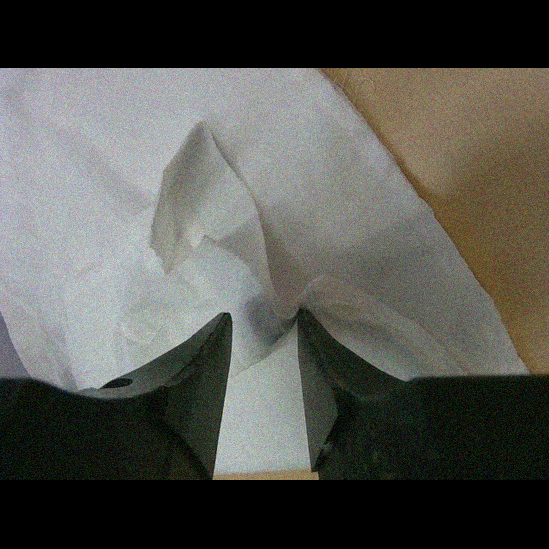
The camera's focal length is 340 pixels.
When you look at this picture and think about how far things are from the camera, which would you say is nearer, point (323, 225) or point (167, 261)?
point (323, 225)
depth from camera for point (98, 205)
about 25.3 centimetres
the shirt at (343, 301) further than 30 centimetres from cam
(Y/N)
N
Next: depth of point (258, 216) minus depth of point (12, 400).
about 13.4 centimetres
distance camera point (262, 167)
about 15.4 centimetres
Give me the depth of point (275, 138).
about 14.5 centimetres
